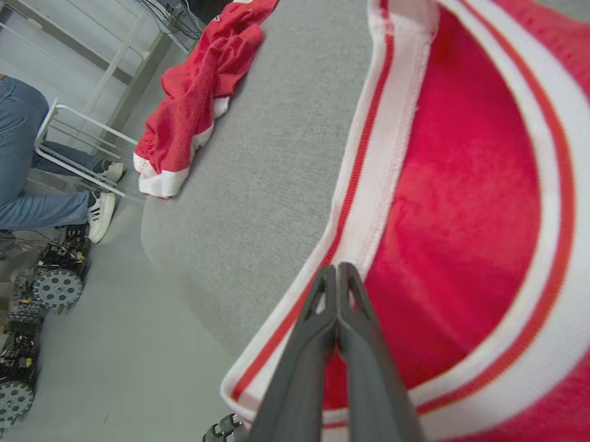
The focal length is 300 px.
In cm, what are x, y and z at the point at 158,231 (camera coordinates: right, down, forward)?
(-14.9, 1.2, 35.3)

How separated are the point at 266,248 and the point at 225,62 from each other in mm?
200

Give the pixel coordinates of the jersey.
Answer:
(461,215)

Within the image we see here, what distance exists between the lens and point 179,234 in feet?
1.008

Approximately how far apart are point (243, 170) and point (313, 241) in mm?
109

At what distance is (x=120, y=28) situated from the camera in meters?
2.228

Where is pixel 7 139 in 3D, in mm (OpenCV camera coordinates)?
(-1085, -309, 1260)

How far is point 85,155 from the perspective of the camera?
1.795m

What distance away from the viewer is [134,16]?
2.262 meters

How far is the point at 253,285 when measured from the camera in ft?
0.653

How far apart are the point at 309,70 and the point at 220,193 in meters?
0.120

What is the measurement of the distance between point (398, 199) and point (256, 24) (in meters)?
0.298

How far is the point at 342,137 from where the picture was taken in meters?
0.176

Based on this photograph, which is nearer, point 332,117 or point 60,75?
point 332,117

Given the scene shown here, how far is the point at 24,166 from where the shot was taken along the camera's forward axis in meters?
1.330

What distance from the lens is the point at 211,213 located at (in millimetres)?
268

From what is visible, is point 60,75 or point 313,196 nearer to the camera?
point 313,196

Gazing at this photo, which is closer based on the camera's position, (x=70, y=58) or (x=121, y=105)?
(x=70, y=58)

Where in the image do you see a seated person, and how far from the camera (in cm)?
[7,166], 126.6 cm
